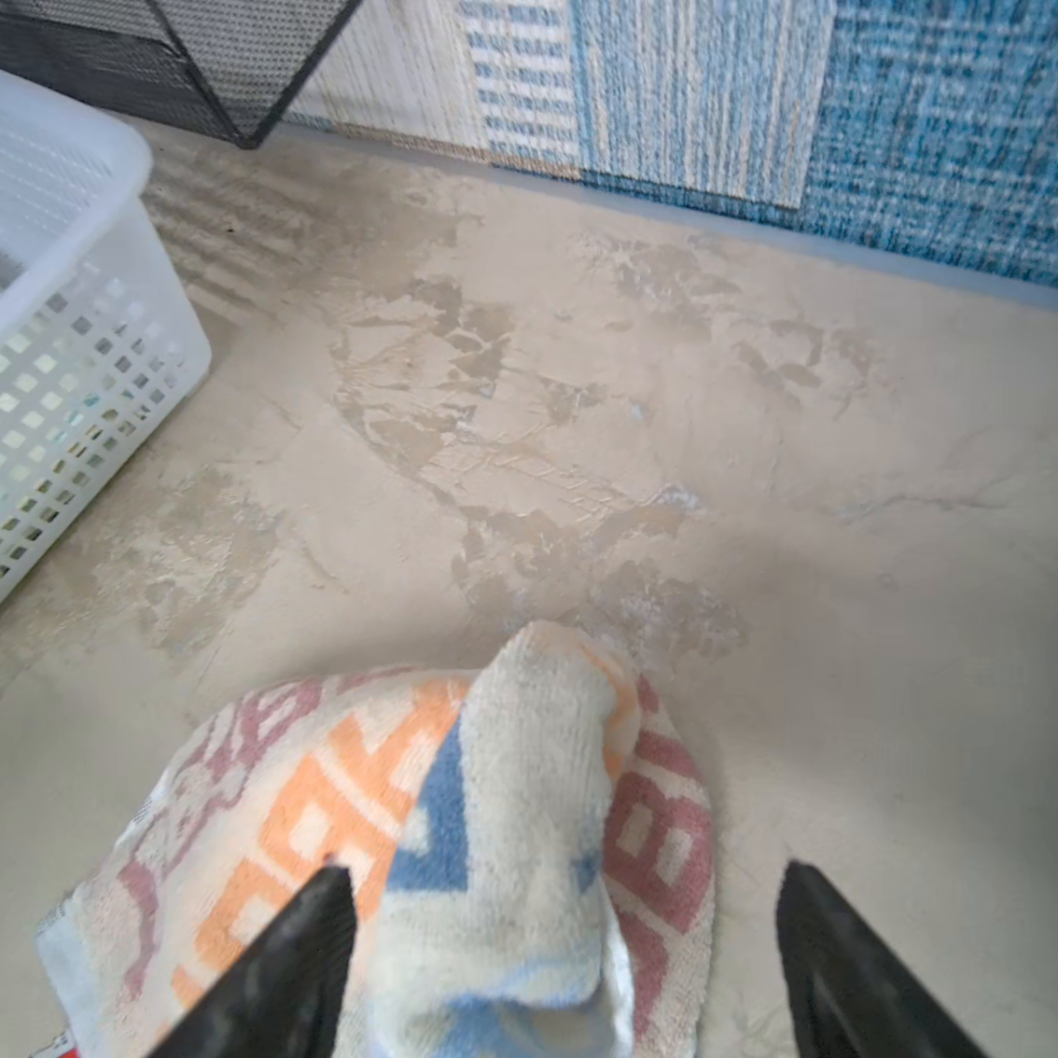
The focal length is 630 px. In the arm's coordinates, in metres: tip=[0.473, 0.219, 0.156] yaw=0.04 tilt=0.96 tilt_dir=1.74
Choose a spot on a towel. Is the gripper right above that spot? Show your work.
Towel: pixel (504, 795)
Spot straight below the gripper: (598, 908)
Offset right in the image ≈ -0.019 m
Offset up in the image ≈ 0.021 m
Image right, in the arm's axes = (cos(yaw), sin(yaw)) = (cos(0.04), sin(0.04)) = (0.999, 0.040)
Image up, in the arm's axes = (-sin(yaw), cos(yaw)) = (-0.040, 0.999)
Move = offset right × image right + offset up × image up = -0.019 × (0.999, 0.040) + 0.021 × (-0.040, 0.999) = (-0.020, 0.020) m
Goal = tip + move = (0.473, 0.219) + (-0.020, 0.020) = (0.453, 0.239) m
Length of the move = √((-0.020)² + 0.020²) = 0.028 m
Lined up (within 0.02 m)? 0.028 ≥ 0.02, so no
